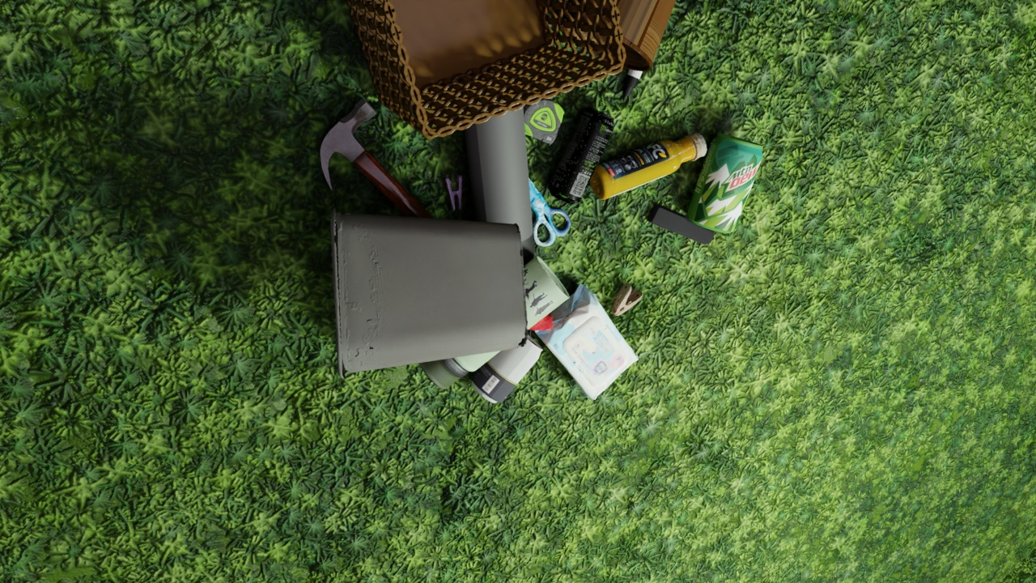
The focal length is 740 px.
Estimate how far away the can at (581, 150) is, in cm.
108.4
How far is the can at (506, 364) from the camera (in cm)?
117.6
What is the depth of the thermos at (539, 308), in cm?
106.3
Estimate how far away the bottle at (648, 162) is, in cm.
113.5
